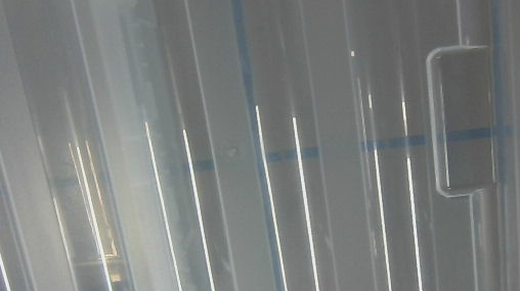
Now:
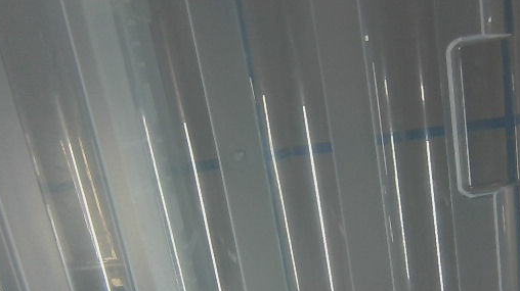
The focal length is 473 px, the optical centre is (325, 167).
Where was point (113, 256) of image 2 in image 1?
[113, 252]
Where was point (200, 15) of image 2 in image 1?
[198, 26]
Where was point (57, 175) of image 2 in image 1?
[63, 171]
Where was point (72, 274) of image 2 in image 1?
[74, 264]
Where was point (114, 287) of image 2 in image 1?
[113, 282]
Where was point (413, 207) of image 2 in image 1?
[395, 208]
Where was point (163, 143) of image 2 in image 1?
[162, 143]
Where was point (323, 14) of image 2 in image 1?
[312, 26]
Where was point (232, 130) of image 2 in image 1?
[227, 132]
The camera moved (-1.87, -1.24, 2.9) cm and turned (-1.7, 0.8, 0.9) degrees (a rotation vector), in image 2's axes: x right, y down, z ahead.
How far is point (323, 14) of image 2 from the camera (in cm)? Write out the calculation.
In image 1: (312, 26)
Lens distortion: small
With the camera's turn undone = (312, 26) rotated by (1.7, -0.8, -0.9) degrees = (303, 11)
Shift in x = 303 - 323 = -20 px
Pixels from centre = 303 - 325 = -22 px
Depth = (focal length · move right - pixels from centre · move ahead) / shift = (473 · (-1.87) - (-22) · 2.9) / (-20) = (-884.51 - (-63.8)) / (-20) = -820.71 / (-20) = 41.0 cm
